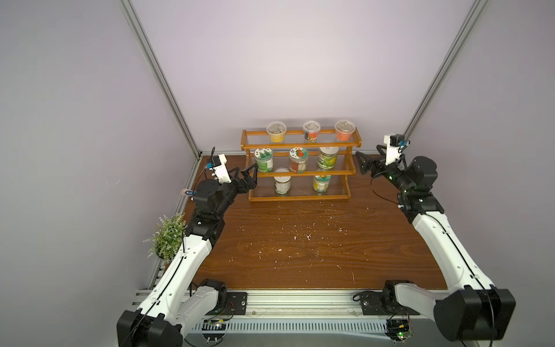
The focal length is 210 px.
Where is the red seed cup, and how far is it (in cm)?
(311, 128), 84.1 cm
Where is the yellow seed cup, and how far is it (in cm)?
(276, 129), 83.7 cm
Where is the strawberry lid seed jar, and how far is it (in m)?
(298, 156), 0.887 m
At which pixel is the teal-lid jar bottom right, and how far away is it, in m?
(321, 184), 1.000 m
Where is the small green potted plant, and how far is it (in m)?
(169, 227), 0.757 m
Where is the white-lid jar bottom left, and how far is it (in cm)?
(282, 183), 97.7 cm
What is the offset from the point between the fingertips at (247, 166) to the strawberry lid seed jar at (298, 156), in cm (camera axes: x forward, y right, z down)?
15.5, 19.0, -4.9
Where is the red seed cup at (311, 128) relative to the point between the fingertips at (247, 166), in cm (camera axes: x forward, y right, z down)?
10.9, 23.8, -15.7
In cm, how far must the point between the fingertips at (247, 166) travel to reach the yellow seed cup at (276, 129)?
20.8
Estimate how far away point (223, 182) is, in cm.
66.8
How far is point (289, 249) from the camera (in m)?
0.878
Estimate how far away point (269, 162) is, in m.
0.908
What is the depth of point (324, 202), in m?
1.027
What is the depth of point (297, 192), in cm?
107.0
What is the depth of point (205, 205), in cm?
53.6
